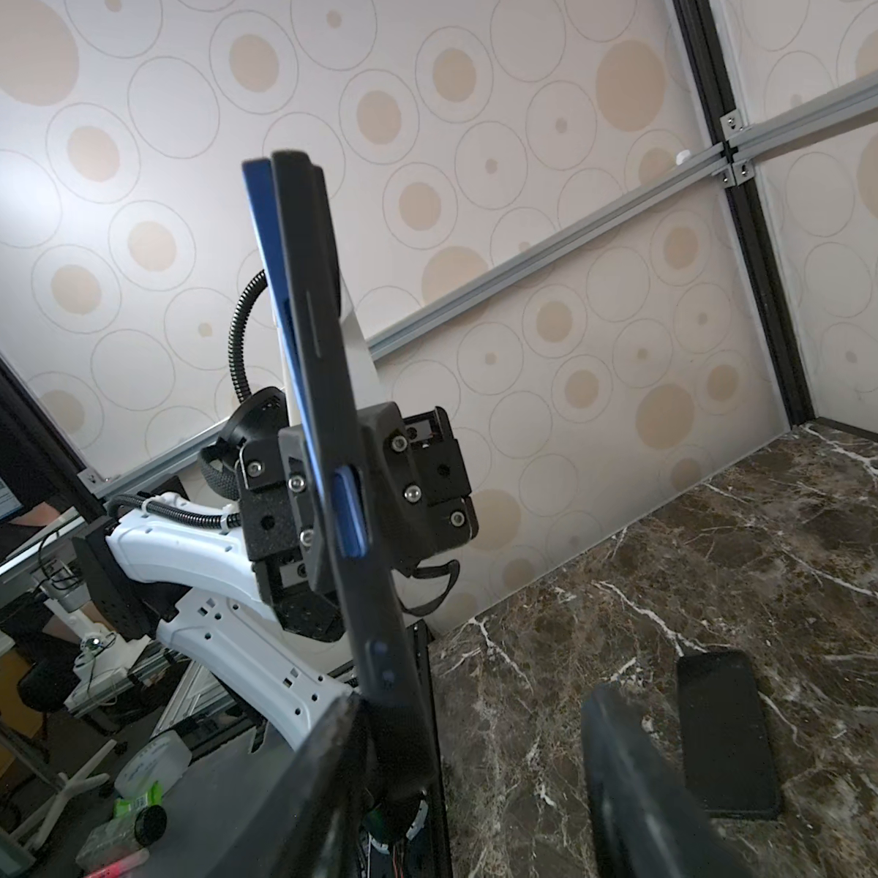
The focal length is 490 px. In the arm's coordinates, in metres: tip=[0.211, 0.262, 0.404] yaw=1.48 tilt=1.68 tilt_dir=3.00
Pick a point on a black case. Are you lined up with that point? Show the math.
Black case: at (331, 364)
Where the gripper would land if it went straight down: below the image
Error right in the image ≈ 0.000 m
Error up in the image ≈ 0.022 m
Image right, in the arm's axes = (cos(yaw), sin(yaw)) = (cos(1.48), sin(1.48)) = (0.091, 0.996)
Image up, in the arm's axes = (-sin(yaw), cos(yaw)) = (-0.996, 0.091)
Move = error right * image right + error up * image up = 0.000 * (0.091, 0.996) + 0.022 * (-0.996, 0.091) = (-0.022, 0.002) m
Target = tip + move = (0.211, 0.262) + (-0.022, 0.002) = (0.189, 0.264) m
Length of the move = sqrt((-0.022)^2 + 0.002^2) = 0.022 m
Lined up (within 0.02 m)? 0.022 >= 0.02, so no
